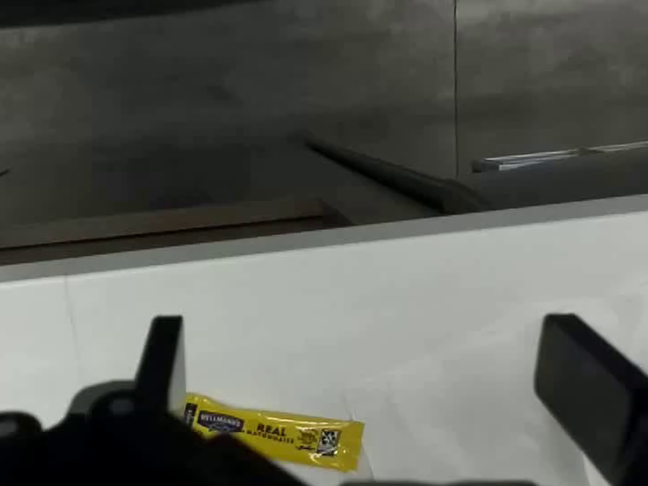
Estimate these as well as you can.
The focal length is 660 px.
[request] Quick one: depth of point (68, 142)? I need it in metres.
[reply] ~1.149 m
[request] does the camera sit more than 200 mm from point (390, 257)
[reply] Yes
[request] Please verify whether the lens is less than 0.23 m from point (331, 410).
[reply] No
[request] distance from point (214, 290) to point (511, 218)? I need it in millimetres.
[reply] ~169 mm
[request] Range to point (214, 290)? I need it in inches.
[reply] ~13.6 in
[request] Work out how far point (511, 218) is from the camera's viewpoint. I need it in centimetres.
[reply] ~38.3 cm
